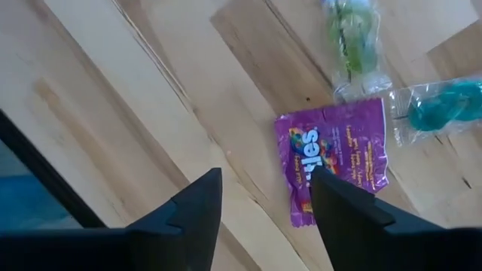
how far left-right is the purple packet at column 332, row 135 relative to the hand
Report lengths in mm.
In the left-right direction, the purple packet at column 332, row 135 is displaced from the claw by 50 mm right.
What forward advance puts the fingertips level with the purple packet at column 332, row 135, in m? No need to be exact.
The purple packet at column 332, row 135 lies ahead of the gripper tips, along the gripper axis, by 0.06 m.
